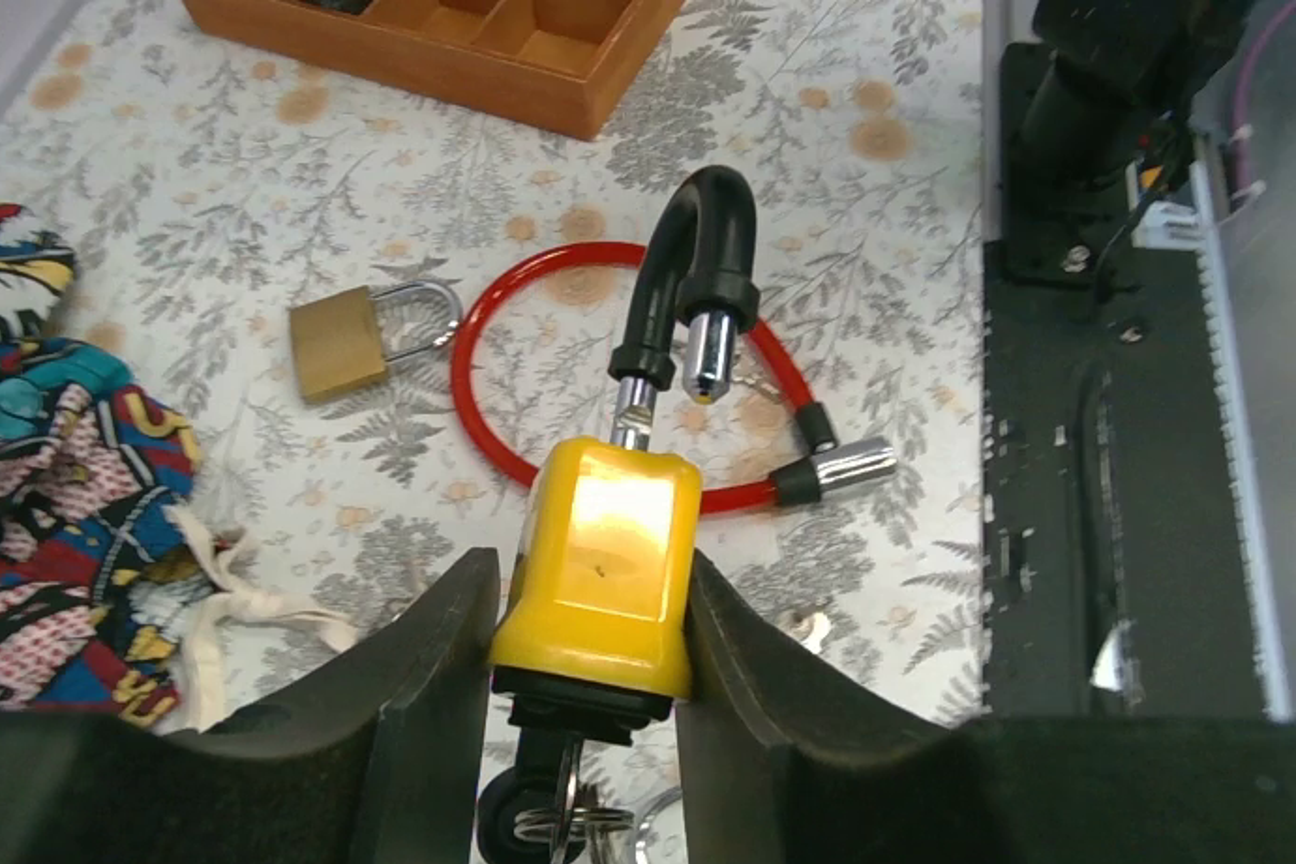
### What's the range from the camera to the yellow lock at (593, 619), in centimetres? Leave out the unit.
10.5

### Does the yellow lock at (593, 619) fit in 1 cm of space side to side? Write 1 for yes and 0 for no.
0

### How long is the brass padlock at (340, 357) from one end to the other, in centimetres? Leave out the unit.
9.9

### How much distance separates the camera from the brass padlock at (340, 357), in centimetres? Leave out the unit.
45.9

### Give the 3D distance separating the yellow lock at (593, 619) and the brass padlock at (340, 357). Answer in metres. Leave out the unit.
0.391

